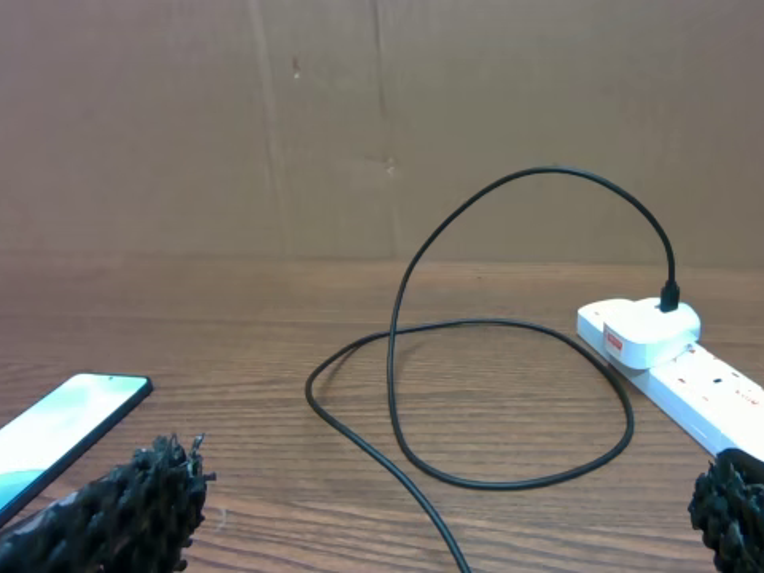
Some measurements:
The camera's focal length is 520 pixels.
**If things can only be pushed rightward in the camera's view, which of the phone or the white adapter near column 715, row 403 should be pushed to widen the gap between them?**
the white adapter

**To set a sponge in the opposite half of the image from the phone, should the robot put it in the left or right half?**
right

**After a top-bottom mirror of this image, would the white adapter sit in the left or right half?**
right

